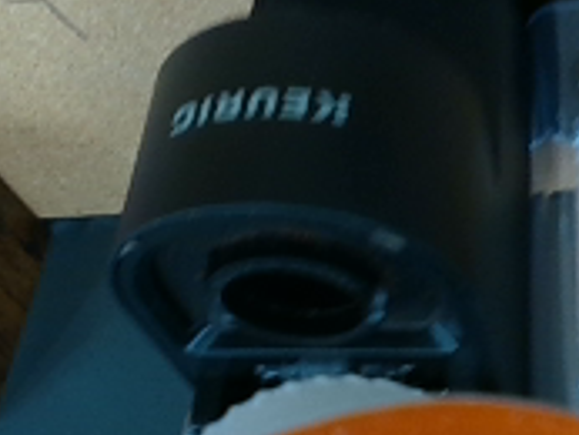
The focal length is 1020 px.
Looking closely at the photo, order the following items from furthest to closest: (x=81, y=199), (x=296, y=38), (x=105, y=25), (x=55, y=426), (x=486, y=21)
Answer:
1. (x=81, y=199)
2. (x=55, y=426)
3. (x=105, y=25)
4. (x=486, y=21)
5. (x=296, y=38)

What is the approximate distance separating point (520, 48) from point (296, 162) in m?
0.24

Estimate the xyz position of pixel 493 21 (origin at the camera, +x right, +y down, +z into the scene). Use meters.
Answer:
(0.088, -0.085, 0.444)

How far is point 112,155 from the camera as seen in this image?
2.464 feet

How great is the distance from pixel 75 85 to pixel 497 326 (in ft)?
1.41

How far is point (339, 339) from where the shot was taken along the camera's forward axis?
34.5 cm

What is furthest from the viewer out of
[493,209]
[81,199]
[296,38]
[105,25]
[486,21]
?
[81,199]

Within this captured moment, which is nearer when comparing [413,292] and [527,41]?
[413,292]

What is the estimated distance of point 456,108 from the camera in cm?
32.9

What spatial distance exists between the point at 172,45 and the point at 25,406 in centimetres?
29.3

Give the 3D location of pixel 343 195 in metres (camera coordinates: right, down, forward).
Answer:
(0.015, -0.006, 0.285)

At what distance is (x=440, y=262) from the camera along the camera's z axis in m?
0.29

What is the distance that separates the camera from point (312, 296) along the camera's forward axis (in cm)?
35.1

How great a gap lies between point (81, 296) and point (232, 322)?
1.525ft

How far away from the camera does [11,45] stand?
663mm

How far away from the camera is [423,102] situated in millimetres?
317

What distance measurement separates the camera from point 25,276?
814mm

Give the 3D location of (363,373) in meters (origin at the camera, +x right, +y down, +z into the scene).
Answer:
(0.026, 0.055, 0.360)

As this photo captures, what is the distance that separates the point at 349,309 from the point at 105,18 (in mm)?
351

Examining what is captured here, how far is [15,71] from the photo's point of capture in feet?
2.25

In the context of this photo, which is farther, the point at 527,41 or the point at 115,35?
the point at 115,35

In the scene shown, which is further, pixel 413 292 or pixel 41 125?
pixel 41 125
